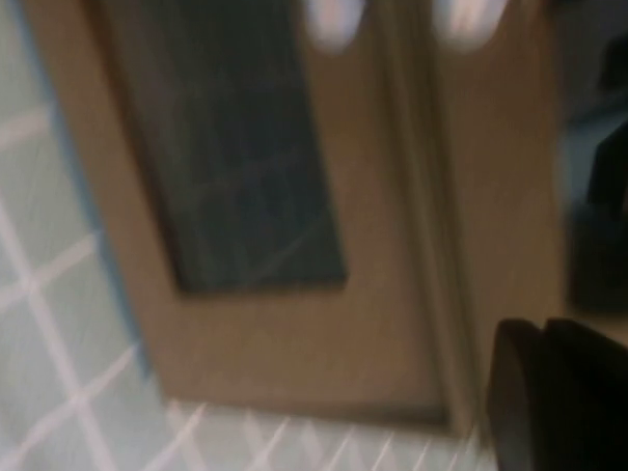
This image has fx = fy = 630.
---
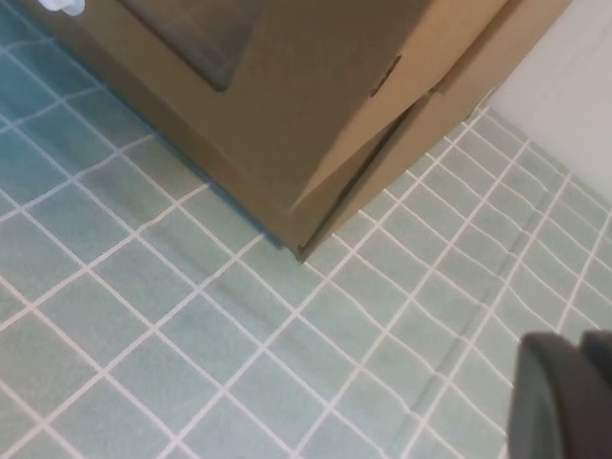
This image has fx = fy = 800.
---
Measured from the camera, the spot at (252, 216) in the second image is 49.7 cm away.
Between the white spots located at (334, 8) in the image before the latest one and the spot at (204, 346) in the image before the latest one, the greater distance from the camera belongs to the spot at (204, 346) in the image before the latest one.
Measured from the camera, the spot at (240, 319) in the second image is 43.9 cm away.
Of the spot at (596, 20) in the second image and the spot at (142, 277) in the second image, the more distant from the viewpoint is the spot at (596, 20) in the second image.
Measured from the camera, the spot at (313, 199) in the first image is 19.9 cm away.
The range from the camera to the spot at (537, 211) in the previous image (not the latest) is 16.7 cm.
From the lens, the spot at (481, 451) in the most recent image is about 46.0 cm away.
